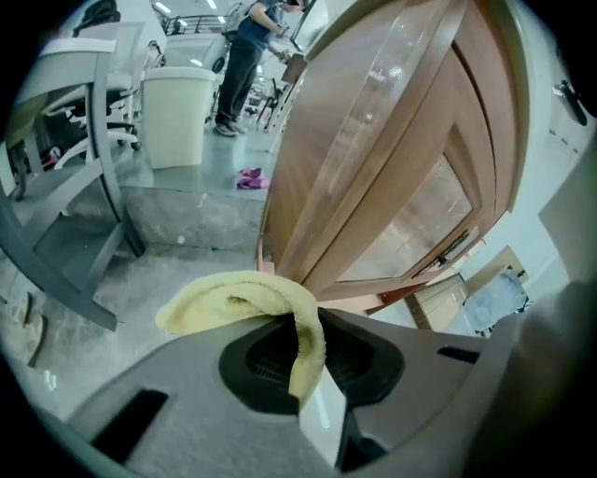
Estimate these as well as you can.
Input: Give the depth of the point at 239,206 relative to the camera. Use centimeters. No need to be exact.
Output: About 49cm from the camera.
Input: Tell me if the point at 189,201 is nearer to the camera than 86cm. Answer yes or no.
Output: Yes.
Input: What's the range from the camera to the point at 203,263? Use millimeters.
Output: Depth: 541mm.
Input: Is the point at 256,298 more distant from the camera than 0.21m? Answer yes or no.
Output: No.
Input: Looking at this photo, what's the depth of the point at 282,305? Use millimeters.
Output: Estimated at 85mm.
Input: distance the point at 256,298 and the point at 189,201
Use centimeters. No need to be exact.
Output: That's roughly 53cm.
